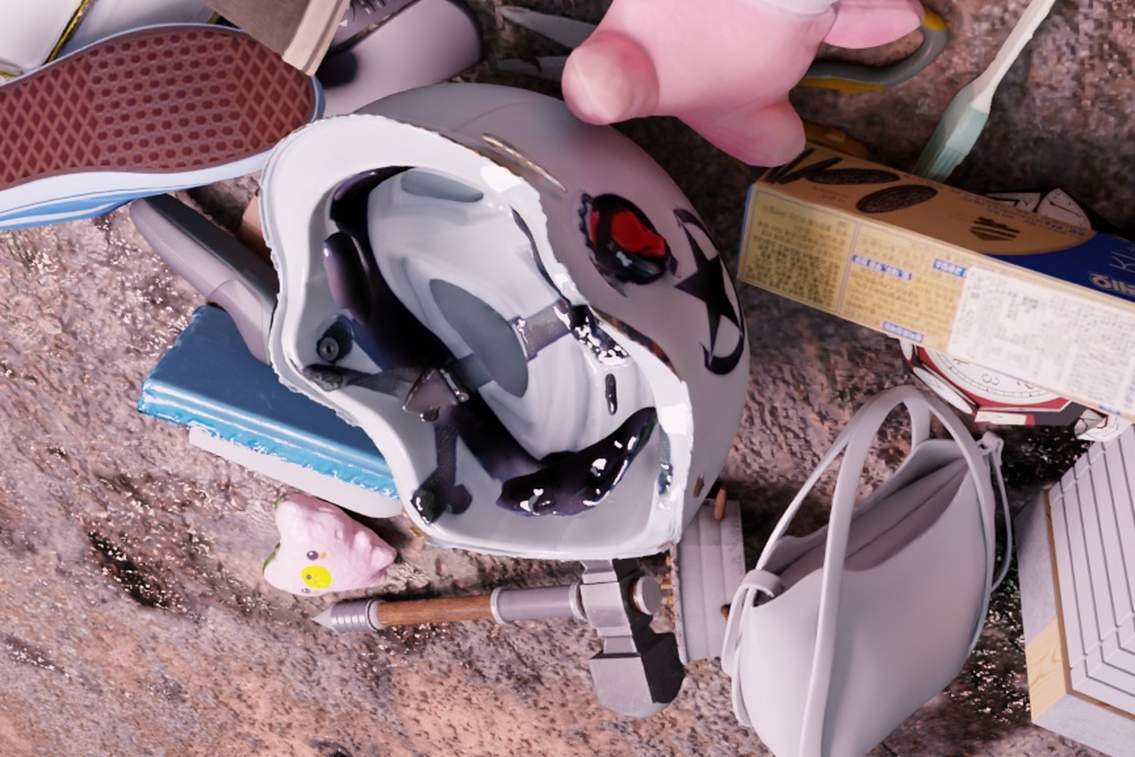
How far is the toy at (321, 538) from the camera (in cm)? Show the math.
Endpoints: (267, 559), (395, 559)
Real span ≈ 9.3 cm
Span in the image = 395 - 267 = 128 px
Focal length ≈ 1210 px
Depth = focal length * real span / span in the image = 1210 * 9.3 / 128 = 87.9 cm
